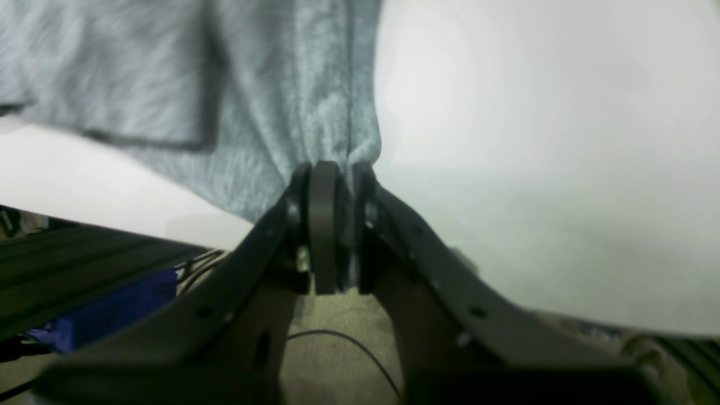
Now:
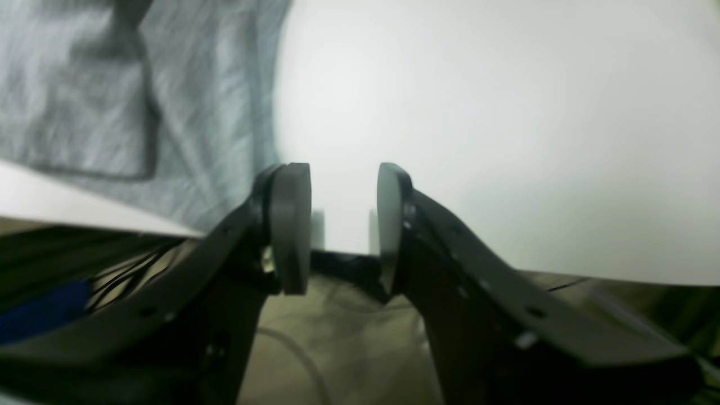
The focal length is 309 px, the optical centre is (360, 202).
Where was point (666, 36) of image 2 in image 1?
out of view
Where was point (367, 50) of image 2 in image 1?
out of view
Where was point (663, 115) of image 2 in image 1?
out of view
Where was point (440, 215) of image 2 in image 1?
on the gripper
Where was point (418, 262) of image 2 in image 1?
on the gripper
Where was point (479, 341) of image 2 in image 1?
on the gripper
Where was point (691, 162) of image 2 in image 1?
out of view
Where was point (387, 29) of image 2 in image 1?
out of view
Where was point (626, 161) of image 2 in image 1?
out of view
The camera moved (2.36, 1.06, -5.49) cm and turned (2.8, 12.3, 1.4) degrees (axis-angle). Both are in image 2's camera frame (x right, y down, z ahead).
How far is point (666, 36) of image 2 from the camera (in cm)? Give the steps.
Same point in image 1: out of view, so can't triangulate
Depth by eye ~ 17.6 cm
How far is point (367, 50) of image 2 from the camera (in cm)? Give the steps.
Same point in image 1: out of view, so can't triangulate
Depth by eye ~ 16.7 cm
